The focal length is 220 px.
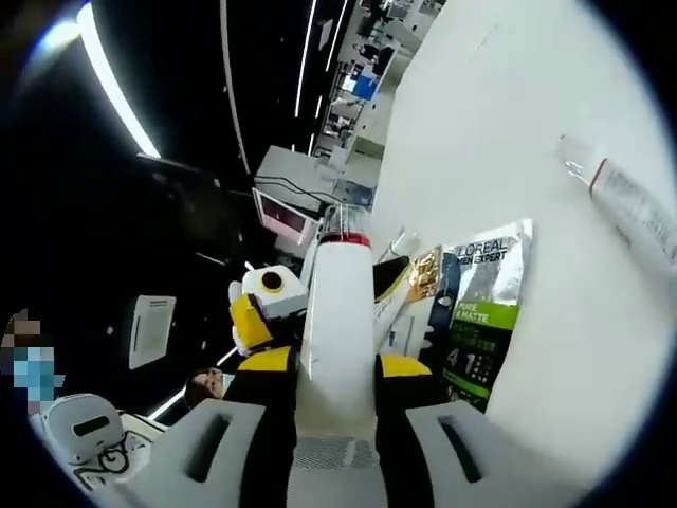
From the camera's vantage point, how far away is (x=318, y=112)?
197.43 inches

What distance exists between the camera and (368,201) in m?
3.995

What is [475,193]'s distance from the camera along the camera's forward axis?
0.200 metres

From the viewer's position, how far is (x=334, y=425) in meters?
0.078

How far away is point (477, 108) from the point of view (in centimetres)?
20.5

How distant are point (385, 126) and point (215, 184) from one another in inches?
101.21

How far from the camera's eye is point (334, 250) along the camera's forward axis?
0.132 metres

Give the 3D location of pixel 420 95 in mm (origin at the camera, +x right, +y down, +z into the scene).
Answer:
(229, -429, 460)

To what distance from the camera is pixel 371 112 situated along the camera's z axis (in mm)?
2299

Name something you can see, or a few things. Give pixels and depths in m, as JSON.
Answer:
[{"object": "white pump bottle", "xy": [336, 333], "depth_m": 0.100}]

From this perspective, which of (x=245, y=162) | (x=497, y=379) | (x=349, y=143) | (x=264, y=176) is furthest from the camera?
(x=264, y=176)

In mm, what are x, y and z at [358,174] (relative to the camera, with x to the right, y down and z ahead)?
(376, -1348, 3562)

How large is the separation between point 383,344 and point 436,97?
48.9 cm

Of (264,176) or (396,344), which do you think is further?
(264,176)

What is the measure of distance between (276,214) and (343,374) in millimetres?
755

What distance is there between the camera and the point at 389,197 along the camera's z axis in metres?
0.516

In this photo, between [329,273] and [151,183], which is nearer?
[329,273]

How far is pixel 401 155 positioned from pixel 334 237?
0.478 m
